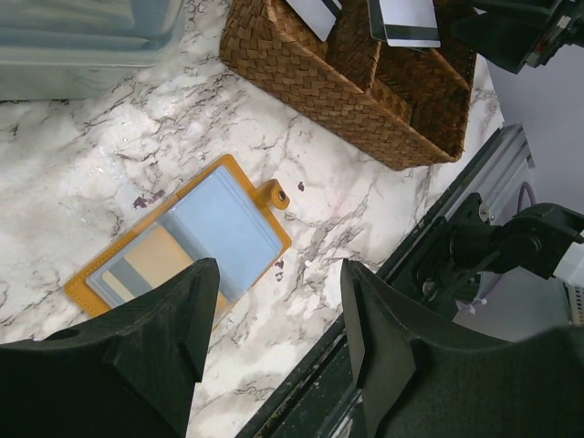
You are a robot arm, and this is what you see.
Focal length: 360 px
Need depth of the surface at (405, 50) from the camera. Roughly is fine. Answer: 15 in
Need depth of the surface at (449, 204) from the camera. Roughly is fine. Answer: 20 in
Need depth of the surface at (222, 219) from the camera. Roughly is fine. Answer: 11 in
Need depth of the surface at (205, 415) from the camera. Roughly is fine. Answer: 12 in
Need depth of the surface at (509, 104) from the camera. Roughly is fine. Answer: 25 in
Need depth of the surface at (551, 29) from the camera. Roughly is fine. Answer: 11 in
